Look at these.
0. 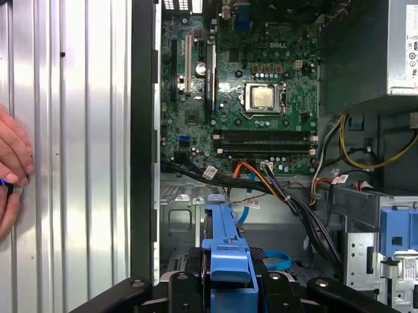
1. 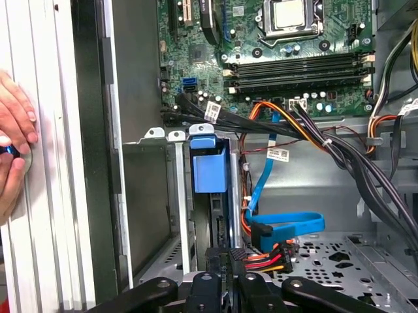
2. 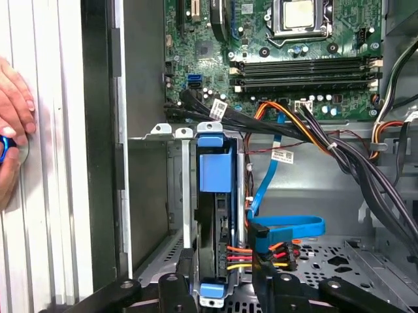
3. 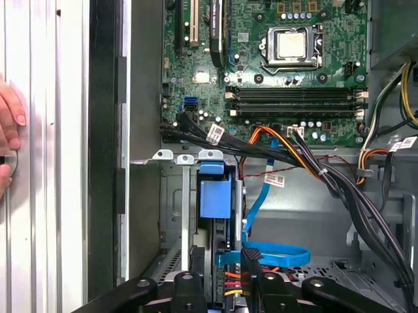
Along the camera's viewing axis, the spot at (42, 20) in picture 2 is 37 cm out.
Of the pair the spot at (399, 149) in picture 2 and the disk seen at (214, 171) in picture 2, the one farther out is the spot at (399, 149) in picture 2.
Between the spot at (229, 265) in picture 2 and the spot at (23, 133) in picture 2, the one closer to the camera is the spot at (229, 265) in picture 2.
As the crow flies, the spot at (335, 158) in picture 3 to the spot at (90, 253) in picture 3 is 28 cm.
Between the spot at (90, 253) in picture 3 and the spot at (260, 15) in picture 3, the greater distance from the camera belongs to the spot at (260, 15) in picture 3.
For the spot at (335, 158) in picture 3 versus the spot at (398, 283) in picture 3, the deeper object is the spot at (335, 158) in picture 3.
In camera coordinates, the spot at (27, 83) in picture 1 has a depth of 39 cm.
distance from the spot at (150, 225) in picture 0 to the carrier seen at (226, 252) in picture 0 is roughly 14 cm
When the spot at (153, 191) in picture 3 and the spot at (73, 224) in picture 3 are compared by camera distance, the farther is the spot at (73, 224) in picture 3.
